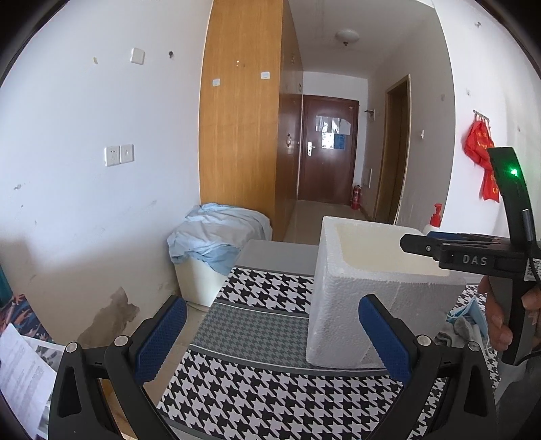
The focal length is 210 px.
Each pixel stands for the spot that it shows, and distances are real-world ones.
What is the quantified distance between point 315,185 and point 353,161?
34.00 inches

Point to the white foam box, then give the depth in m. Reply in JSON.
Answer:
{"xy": [346, 310], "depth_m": 0.193}

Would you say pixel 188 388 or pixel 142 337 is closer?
pixel 142 337

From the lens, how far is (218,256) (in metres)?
1.103

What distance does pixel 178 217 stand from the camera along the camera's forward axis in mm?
1283

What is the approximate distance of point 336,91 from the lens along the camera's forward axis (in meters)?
2.987

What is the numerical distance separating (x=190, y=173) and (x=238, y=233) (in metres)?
0.593

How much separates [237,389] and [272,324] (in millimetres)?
132

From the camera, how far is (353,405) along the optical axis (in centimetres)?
18.3

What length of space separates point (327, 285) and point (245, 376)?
17.1 cm

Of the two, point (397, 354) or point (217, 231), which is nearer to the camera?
point (397, 354)

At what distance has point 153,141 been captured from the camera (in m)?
0.904

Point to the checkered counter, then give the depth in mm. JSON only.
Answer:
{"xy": [257, 389], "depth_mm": 213}

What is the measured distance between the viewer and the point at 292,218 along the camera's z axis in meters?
2.972

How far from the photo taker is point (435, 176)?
1216mm

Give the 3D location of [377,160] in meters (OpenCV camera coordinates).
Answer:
(1.552, -1.104, 2.640)

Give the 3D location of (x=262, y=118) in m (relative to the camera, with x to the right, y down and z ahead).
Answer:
(-0.060, -0.780, 1.232)

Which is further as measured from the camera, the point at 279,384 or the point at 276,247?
the point at 276,247

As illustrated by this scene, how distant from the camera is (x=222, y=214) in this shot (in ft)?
4.643
